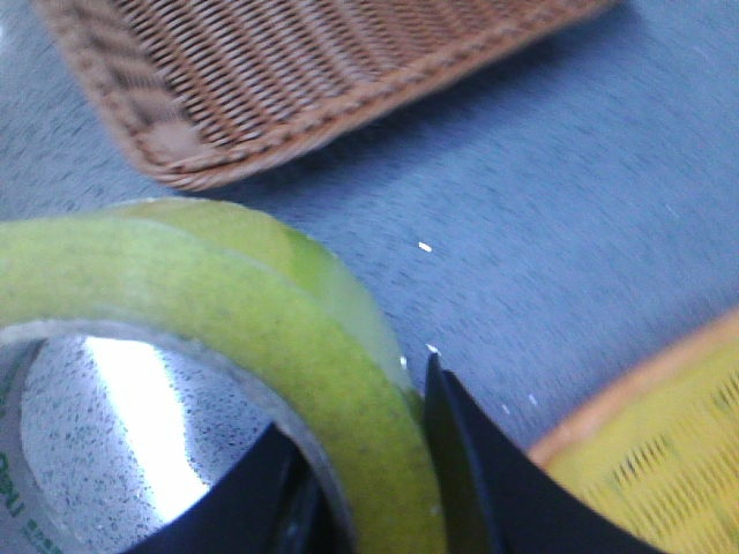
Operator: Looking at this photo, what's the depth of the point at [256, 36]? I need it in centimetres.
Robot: 34.9
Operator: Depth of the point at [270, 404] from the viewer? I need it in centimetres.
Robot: 8.1
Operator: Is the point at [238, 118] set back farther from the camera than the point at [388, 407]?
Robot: Yes.
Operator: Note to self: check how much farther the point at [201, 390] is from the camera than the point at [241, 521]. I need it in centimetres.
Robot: 23.7
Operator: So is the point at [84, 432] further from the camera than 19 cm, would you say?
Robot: Yes.
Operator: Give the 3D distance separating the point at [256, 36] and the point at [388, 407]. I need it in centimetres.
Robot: 31.6
